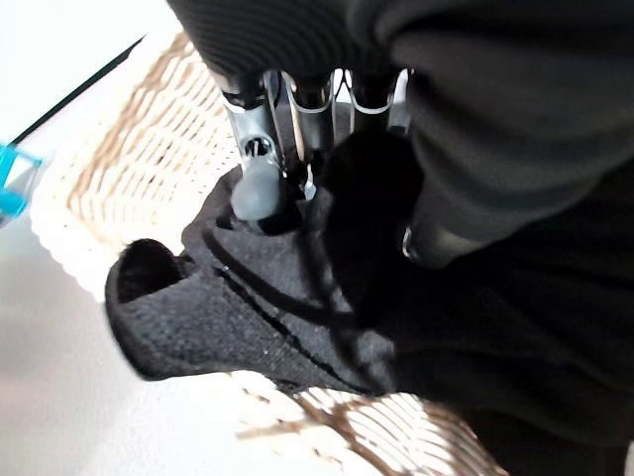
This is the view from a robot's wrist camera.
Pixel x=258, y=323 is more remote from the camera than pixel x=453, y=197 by 3.0 cm.
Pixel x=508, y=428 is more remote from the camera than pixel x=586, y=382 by 2.7 cm.
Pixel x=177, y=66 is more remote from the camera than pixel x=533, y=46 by 18.9 cm.
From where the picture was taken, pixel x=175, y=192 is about 24.9 cm away.
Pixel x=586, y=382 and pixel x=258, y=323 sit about 11.3 cm from each other.
